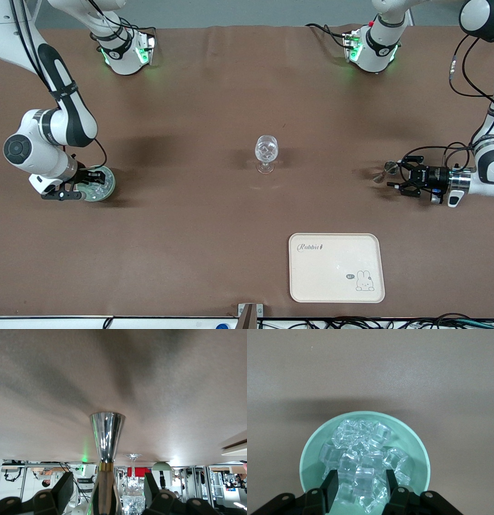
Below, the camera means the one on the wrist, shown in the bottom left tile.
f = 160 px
The hand-frame displacement from the fingertips to the cup seen at (106,437) is 0.1 centimeters to the left, 4.9 centimeters up and 0.4 centimeters forward.
